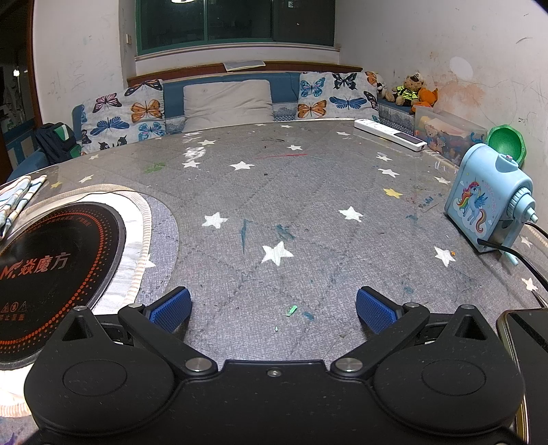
The camera sees the blue pencil sharpener at (486, 205) at a depth of 7.2 in.
The camera sees the point at (269, 97) at a depth of 60.3 in.
The camera sees the point at (103, 49) at a depth of 44.9 in.
The camera sees the point at (380, 63) at a depth of 68.1 in.
The camera sees the point at (319, 207) at a depth of 9.1 in.
The camera sees the point at (481, 119) at a depth of 42.5 in.
